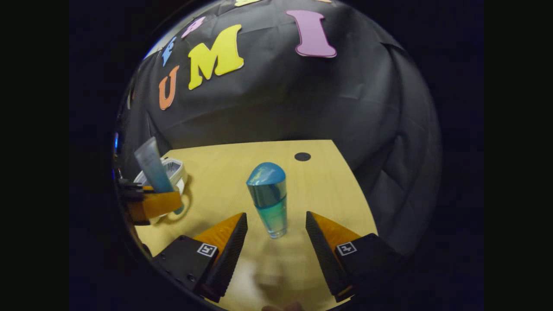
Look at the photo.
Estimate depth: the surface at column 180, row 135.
27.1 inches

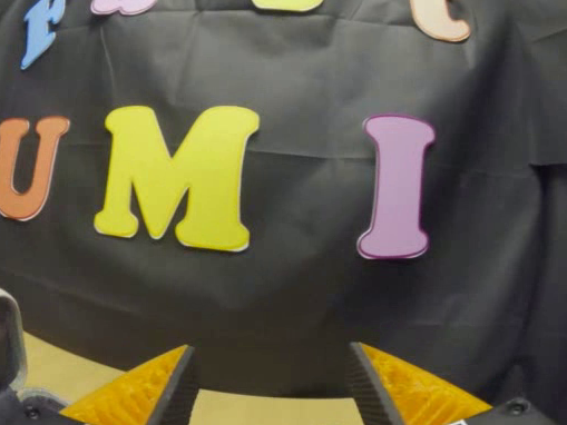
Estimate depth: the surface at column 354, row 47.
30.5 inches

